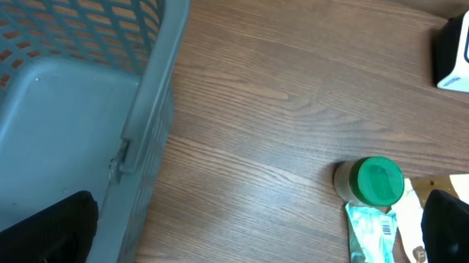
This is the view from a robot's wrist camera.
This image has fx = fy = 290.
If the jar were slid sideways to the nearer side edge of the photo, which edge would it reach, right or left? Right
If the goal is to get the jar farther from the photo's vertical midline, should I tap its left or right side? Left
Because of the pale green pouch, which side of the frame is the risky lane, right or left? Right
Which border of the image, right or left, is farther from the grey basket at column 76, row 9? Right
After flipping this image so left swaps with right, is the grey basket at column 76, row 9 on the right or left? Right
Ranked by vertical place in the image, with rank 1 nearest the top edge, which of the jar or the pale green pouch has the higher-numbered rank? The pale green pouch
